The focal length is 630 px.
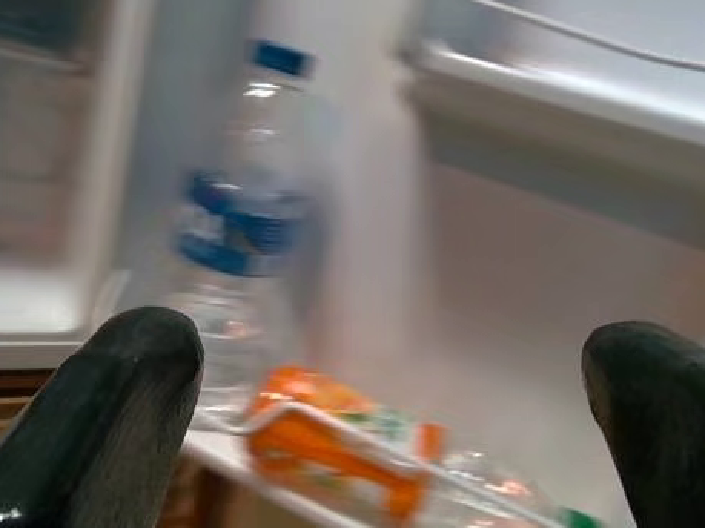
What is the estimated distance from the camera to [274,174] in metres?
0.32

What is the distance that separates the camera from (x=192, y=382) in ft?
0.32

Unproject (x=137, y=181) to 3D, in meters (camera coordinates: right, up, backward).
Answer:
(-0.121, 0.046, -0.347)

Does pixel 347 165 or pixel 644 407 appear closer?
pixel 644 407

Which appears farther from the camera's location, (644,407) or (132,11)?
(132,11)

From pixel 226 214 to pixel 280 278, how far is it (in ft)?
0.15

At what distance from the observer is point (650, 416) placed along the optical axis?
3.18 inches

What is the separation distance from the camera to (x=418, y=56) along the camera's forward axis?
295 mm

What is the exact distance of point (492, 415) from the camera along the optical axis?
0.34 m

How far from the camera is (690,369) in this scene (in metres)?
0.07

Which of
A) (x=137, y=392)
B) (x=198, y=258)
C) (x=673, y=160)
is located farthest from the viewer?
(x=198, y=258)

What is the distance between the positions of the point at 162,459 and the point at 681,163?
26.4cm

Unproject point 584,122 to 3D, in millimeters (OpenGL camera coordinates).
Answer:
(104, 63, -279)

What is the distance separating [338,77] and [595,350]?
289 millimetres

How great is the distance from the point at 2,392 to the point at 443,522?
0.36 m

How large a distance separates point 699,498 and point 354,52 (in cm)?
31.9

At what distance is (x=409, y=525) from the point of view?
0.32 m

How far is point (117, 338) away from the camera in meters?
0.08

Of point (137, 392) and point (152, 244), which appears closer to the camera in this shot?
point (137, 392)

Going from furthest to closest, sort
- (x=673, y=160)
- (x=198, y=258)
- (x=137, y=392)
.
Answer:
(x=198, y=258)
(x=673, y=160)
(x=137, y=392)

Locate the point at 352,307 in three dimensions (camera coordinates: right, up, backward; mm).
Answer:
(0, -27, -374)

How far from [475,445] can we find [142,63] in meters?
0.28

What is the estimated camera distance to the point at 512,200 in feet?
1.07
